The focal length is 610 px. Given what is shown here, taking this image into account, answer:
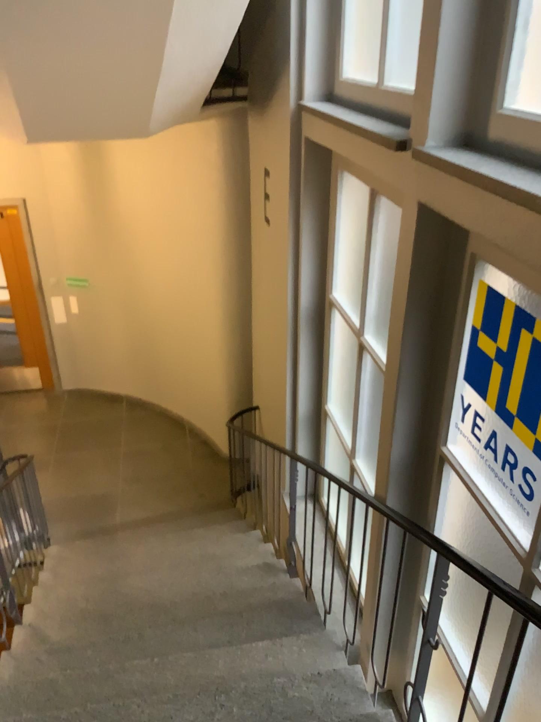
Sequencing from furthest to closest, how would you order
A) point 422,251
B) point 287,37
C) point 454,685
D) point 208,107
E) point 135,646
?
point 208,107 > point 287,37 > point 135,646 > point 454,685 > point 422,251

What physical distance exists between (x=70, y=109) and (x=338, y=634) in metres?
3.24

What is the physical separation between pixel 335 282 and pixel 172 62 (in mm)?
1470

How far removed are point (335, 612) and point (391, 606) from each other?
0.44 m

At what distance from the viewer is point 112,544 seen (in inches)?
187

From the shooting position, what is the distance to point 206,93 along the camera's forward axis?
3.82 meters

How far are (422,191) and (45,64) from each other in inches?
79.2

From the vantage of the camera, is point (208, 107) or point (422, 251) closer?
point (422, 251)

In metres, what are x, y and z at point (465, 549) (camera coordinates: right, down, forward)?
(0.81, 0.82, 2.51)

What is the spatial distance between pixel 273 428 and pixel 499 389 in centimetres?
312

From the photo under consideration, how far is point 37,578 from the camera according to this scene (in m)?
4.05

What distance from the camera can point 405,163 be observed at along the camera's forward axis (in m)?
2.18

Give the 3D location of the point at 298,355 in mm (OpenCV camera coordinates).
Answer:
(212, 16, 4375)

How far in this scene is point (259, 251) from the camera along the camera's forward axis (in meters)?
4.65

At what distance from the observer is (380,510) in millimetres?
2244

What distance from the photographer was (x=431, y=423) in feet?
8.06

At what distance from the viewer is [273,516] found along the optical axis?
4.30 meters

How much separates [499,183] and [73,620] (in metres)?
3.17

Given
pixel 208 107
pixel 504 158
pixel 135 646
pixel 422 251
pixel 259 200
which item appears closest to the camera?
pixel 504 158

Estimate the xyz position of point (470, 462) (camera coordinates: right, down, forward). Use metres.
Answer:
(0.74, 0.40, 2.22)

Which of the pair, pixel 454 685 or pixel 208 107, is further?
pixel 208 107

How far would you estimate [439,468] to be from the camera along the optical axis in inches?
98.7

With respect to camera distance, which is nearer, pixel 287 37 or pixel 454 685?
pixel 454 685
